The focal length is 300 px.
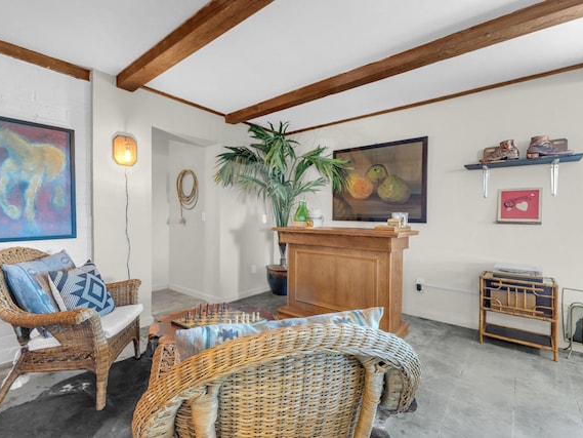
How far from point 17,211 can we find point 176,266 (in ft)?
8.09

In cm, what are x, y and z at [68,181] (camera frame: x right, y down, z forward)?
(-196, -33, 252)

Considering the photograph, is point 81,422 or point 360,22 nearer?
point 81,422

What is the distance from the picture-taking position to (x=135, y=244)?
299 cm

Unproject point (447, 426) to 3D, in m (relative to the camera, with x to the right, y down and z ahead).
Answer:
(0.89, 1.18, 1.73)

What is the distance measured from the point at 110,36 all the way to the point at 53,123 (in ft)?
3.04

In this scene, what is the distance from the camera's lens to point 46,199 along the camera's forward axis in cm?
240

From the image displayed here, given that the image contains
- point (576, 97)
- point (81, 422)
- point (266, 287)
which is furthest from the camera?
point (266, 287)

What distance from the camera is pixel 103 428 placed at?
1.58m

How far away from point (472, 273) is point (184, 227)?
3.75 m

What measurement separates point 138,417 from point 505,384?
8.10 ft

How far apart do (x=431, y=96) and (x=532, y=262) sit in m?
1.92

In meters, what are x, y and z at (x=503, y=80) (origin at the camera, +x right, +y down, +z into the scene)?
(2.03, -1.33, 2.92)

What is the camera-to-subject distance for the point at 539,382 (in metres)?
2.20

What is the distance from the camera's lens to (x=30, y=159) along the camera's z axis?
2.32 metres

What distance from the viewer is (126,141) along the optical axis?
286 centimetres

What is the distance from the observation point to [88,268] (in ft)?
7.07

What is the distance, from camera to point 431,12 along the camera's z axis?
1966mm

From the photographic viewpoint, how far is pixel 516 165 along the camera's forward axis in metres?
2.85

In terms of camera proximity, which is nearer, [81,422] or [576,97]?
[81,422]

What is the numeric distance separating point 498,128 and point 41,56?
4.19m

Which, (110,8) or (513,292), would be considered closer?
(110,8)

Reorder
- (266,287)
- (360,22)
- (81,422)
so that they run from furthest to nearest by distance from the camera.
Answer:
(266,287), (360,22), (81,422)
